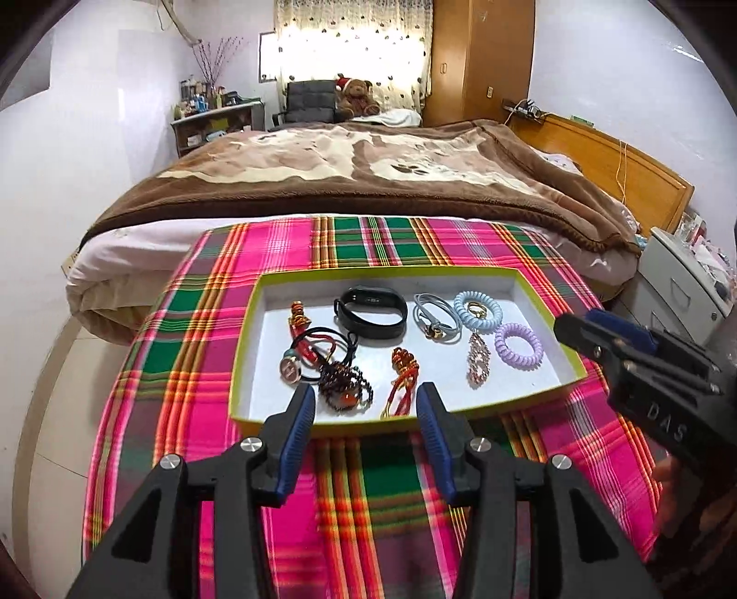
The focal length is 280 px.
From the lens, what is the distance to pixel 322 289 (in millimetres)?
272

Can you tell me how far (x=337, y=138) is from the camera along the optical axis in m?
1.142

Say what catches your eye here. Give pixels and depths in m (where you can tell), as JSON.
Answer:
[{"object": "sparkly pendant", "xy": [478, 357], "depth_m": 0.231}, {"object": "grey cabinet", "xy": [682, 286]}, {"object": "purple coil tie", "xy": [519, 346]}, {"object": "blue coil tie", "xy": [479, 311]}, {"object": "brown blanket", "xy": [369, 180]}, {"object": "black band", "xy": [371, 314]}]

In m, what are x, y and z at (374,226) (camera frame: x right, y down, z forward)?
(0.015, -0.129, 0.392)

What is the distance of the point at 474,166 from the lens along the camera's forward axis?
101.6 centimetres

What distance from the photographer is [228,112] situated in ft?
5.620

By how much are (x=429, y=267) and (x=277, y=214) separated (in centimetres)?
36.0

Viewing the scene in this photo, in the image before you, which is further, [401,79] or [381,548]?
[401,79]

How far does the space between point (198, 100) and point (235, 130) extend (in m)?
0.469

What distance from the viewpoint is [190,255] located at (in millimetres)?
332

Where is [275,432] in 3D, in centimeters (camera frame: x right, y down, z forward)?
(-2.9, 3.8, 8.4)

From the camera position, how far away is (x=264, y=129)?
1.906 m

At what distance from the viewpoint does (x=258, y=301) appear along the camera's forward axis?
24.5cm

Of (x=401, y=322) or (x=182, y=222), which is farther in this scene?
(x=182, y=222)

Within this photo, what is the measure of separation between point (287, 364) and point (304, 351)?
0.068 ft

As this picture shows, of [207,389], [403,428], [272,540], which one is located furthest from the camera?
[207,389]

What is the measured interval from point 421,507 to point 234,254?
1.131 ft

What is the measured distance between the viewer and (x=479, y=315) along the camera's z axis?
0.268m
